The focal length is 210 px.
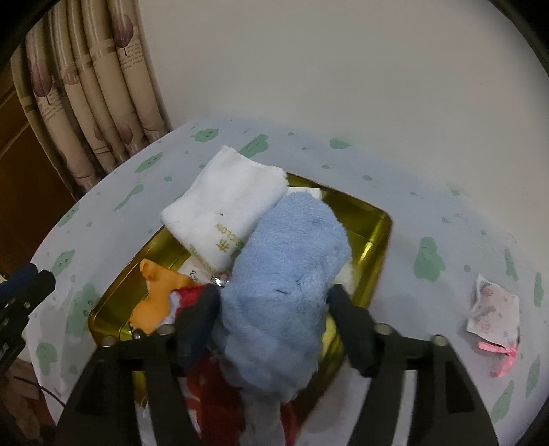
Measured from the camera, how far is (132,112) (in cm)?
48.0

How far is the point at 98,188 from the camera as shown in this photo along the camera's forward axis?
380 mm

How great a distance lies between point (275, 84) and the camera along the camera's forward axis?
29.1 centimetres

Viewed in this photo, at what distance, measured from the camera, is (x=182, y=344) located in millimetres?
66

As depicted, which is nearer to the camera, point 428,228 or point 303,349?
point 303,349

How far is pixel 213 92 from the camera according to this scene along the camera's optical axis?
14.80 inches

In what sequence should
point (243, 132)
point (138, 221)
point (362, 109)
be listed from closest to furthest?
point (362, 109) < point (138, 221) < point (243, 132)

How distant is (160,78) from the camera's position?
41.5 cm

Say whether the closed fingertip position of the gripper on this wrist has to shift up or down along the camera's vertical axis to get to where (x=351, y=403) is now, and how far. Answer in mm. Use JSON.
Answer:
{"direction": "down", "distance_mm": 101}

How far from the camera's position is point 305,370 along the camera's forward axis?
8.7 centimetres

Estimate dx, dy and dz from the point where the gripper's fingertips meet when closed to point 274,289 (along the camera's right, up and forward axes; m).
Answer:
(-0.001, 0.012, -0.037)

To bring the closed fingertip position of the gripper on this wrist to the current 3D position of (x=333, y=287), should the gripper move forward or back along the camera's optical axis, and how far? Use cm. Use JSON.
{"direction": "back", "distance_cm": 2.6}

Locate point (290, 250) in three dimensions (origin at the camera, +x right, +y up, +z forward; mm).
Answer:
(9, -7, 105)

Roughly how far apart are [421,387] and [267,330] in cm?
7.0

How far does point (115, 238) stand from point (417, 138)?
18.92 inches

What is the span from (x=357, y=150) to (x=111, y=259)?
0.409m

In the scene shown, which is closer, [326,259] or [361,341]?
[361,341]

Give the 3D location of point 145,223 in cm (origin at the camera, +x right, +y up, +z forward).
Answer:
(-19.4, 1.8, 28.2)

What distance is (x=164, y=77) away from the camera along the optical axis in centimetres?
41.0

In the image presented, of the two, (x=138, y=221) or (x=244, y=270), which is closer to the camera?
(x=244, y=270)

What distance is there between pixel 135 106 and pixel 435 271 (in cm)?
80.9

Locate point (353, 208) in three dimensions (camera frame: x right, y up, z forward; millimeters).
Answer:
(73, 25, 184)

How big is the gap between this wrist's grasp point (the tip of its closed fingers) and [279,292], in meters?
0.039

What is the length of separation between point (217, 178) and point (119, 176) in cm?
40.9

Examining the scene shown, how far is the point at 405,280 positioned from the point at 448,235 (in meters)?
0.101

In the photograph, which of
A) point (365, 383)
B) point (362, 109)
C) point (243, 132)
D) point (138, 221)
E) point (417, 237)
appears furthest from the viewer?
point (243, 132)

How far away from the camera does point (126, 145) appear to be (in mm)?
541
